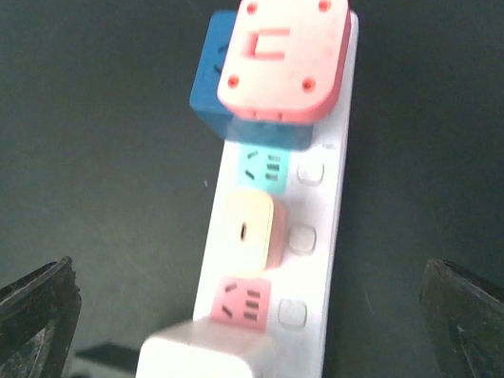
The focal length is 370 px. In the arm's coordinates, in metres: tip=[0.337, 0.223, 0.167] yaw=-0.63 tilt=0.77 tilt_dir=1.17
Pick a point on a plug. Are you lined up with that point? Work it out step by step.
Plug: pixel (202, 348)
Where the gripper would land if lowered vertically: (298, 271)
Offset right in the image ≈ -0.039 m
Offset up in the image ≈ -0.032 m
Image right, in the arm's axes = (cos(yaw), sin(yaw)) = (cos(-0.63), sin(-0.63)) = (0.808, -0.589)
Image up, in the arm's axes = (-sin(yaw), cos(yaw)) = (0.589, 0.808)
Move = offset right × image right + offset up × image up = -0.039 × (0.808, -0.589) + (-0.032) × (0.589, 0.808) = (-0.050, -0.003) m
New position = tip + move = (0.337, 0.223) + (-0.050, -0.003) = (0.287, 0.220) m
Distance to move = √((-0.050)² + (-0.003)²) = 0.050 m
Lined up (within 0.02 m)? 0.050 ≥ 0.02, so no
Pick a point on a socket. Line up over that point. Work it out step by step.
Socket: pixel (240, 306)
Where the gripper would land if lowered vertically: (298, 271)
Offset right in the image ≈ -0.035 m
Offset up in the image ≈ -0.020 m
Image right, in the arm's axes = (cos(yaw), sin(yaw)) = (cos(-0.63), sin(-0.63)) = (0.808, -0.589)
Image up, in the arm's axes = (-sin(yaw), cos(yaw)) = (0.589, 0.808)
Move = offset right × image right + offset up × image up = -0.035 × (0.808, -0.589) + (-0.020) × (0.589, 0.808) = (-0.040, 0.004) m
New position = tip + move = (0.337, 0.223) + (-0.040, 0.004) = (0.297, 0.227) m
Distance to move = √((-0.040)² + 0.004²) = 0.040 m
Already lined up (within 0.02 m)? 0.040 ≥ 0.02, so no
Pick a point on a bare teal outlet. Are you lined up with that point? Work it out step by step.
Bare teal outlet: pixel (263, 166)
Where the gripper would land if lowered vertically: (298, 271)
Offset right in the image ≈ -0.020 m
Offset up in the image ≈ 0.065 m
Image right, in the arm's axes = (cos(yaw), sin(yaw)) = (cos(-0.63), sin(-0.63)) = (0.808, -0.589)
Image up, in the arm's axes = (-sin(yaw), cos(yaw)) = (0.589, 0.808)
Move = offset right × image right + offset up × image up = -0.020 × (0.808, -0.589) + 0.065 × (0.589, 0.808) = (0.022, 0.064) m
New position = tip + move = (0.337, 0.223) + (0.022, 0.064) = (0.359, 0.287) m
Distance to move = √(0.022² + 0.064²) = 0.068 m
Lined up (within 0.02 m)? 0.068 ≥ 0.02, so no
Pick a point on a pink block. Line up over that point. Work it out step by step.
Pink block: pixel (282, 72)
Where the gripper would land if lowered vertically: (298, 271)
Offset right in the image ≈ 0.004 m
Offset up in the image ≈ 0.086 m
Image right, in the arm's axes = (cos(yaw), sin(yaw)) = (cos(-0.63), sin(-0.63)) = (0.808, -0.589)
Image up, in the arm's axes = (-sin(yaw), cos(yaw)) = (0.589, 0.808)
Move = offset right × image right + offset up × image up = 0.004 × (0.808, -0.589) + 0.086 × (0.589, 0.808) = (0.054, 0.067) m
New position = tip + move = (0.337, 0.223) + (0.054, 0.067) = (0.391, 0.290) m
Distance to move = √(0.054² + 0.067²) = 0.086 m
Already lined up (within 0.02 m)? 0.086 ≥ 0.02, so no
